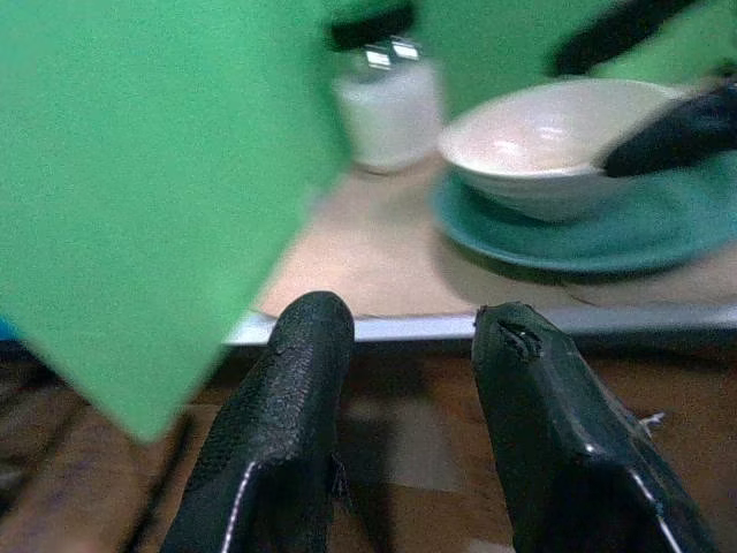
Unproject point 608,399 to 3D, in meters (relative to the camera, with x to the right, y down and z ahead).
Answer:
(0.033, 0.017, 0.065)

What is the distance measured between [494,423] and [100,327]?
9.90 inches

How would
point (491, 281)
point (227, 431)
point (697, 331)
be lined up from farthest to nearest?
point (491, 281), point (697, 331), point (227, 431)

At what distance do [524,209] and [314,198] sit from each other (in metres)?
0.220

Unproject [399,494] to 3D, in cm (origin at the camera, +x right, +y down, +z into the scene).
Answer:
(5.0, 39.5, 85.8)

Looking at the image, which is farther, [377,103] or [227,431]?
[377,103]

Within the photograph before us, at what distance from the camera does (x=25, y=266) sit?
233 millimetres

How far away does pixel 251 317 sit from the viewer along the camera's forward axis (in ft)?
1.195

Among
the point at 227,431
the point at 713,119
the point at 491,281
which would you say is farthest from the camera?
the point at 491,281

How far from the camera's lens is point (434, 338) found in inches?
11.76

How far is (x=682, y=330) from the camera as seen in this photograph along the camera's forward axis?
252 millimetres

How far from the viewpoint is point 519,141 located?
364 mm

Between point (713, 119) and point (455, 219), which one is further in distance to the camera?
point (455, 219)

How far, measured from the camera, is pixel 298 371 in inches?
2.70

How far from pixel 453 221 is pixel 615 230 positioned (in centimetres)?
10.7

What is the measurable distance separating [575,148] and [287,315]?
330 millimetres

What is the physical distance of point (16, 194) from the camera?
23.0 cm

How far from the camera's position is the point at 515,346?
7.7 centimetres

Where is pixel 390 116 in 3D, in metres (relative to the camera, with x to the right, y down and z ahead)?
(0.019, -0.158, 0.457)

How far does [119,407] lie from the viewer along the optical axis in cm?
27.8

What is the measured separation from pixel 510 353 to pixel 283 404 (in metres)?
0.038

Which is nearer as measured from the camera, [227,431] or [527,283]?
[227,431]
